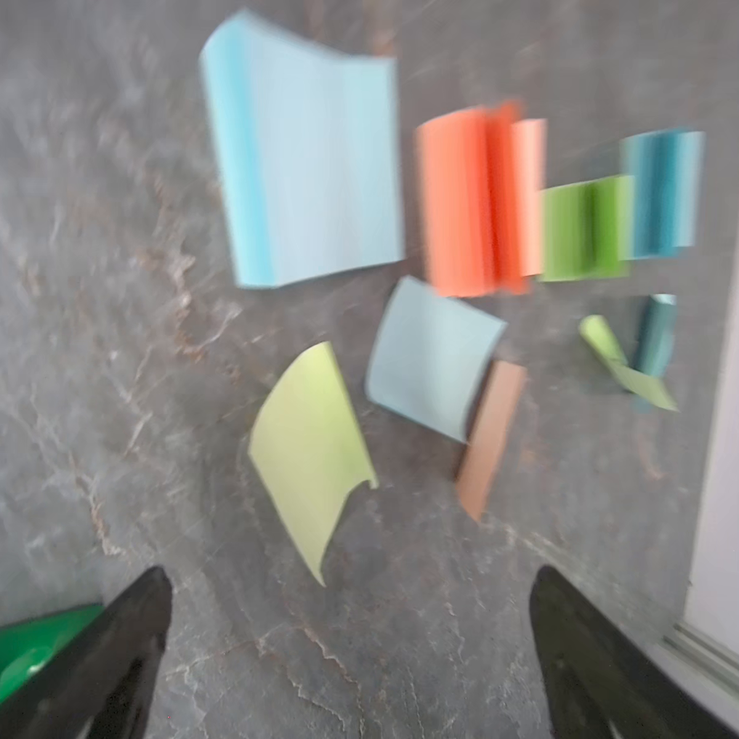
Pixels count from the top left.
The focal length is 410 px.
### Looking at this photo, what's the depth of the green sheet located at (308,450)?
20.2 cm.

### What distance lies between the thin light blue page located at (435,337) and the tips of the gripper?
15.4 cm.

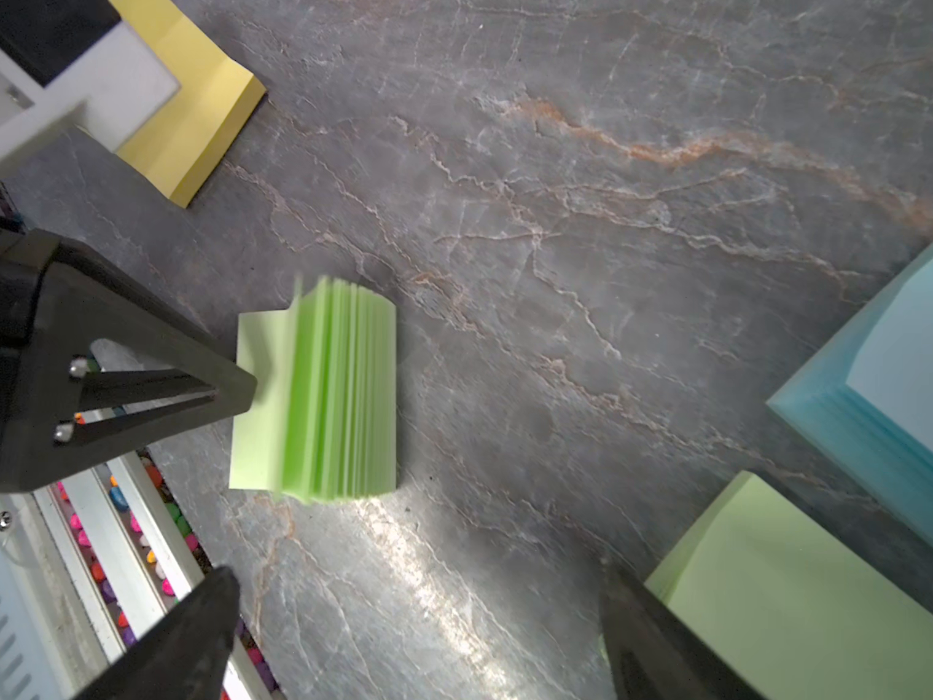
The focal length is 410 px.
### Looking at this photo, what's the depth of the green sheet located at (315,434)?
15.2 cm.

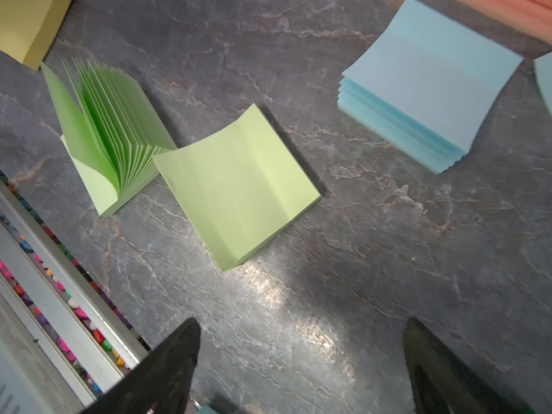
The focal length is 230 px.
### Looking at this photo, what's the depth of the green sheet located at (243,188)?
15.2 cm.

